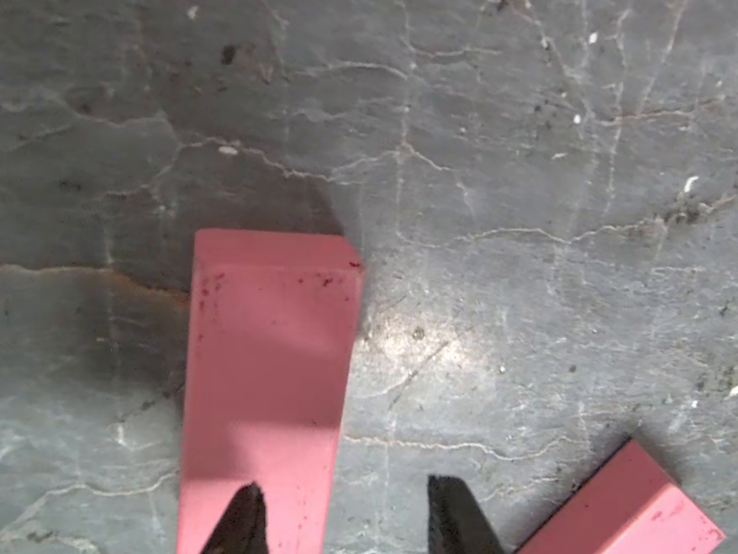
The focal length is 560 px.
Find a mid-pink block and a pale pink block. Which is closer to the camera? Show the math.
Mid-pink block: at (274, 324), depth ≈ 9.1 cm
Pale pink block: at (627, 537), depth ≈ 13.2 cm
Comparison: 9.1 < 13.2
Closer to the camera: mid-pink block
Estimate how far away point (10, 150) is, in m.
0.093
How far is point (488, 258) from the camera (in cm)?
11.9
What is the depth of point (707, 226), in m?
0.128
